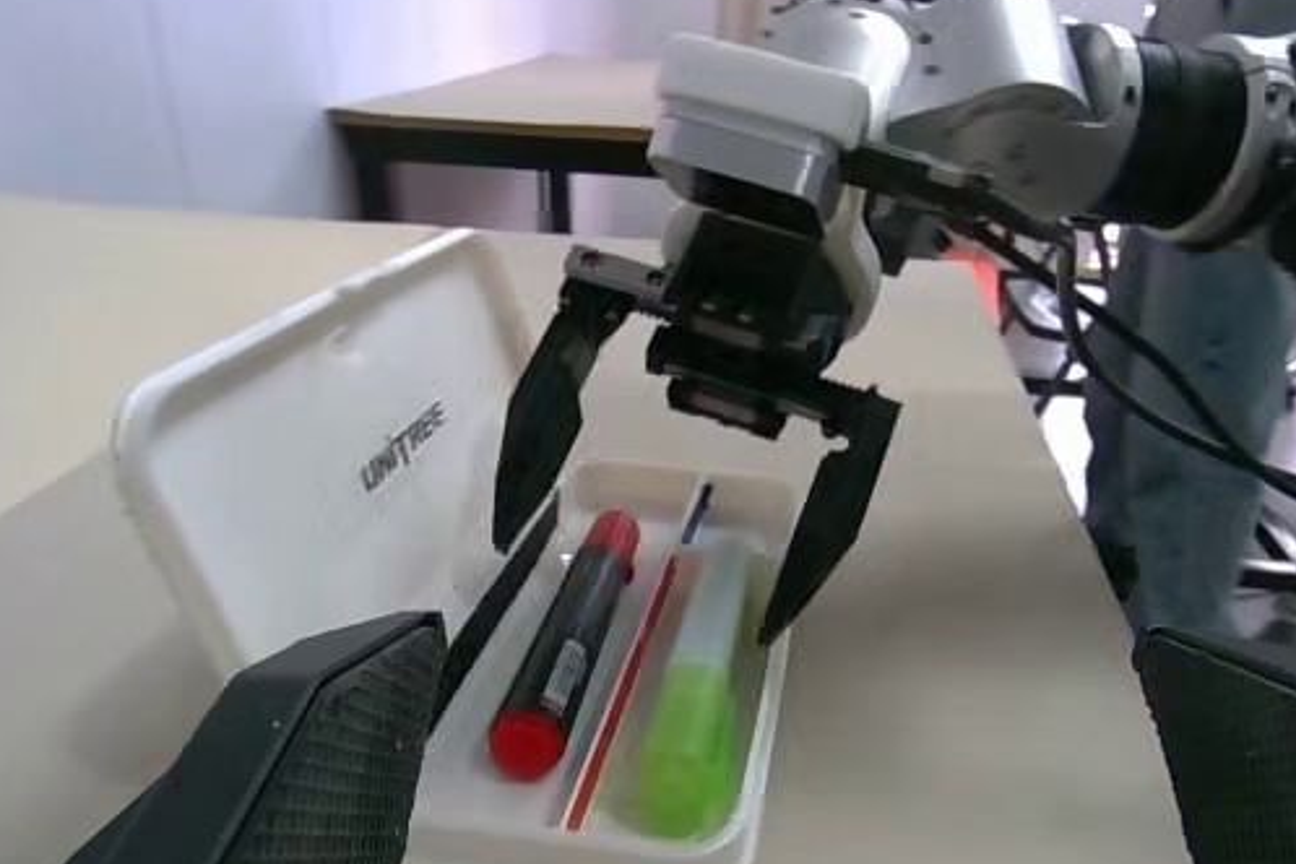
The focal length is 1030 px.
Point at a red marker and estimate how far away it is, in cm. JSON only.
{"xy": [529, 729], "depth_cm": 23.2}
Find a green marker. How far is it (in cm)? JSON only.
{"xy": [685, 779], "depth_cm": 21.8}
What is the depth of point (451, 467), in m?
0.303
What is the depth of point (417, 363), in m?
0.290
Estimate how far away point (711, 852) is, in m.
0.202
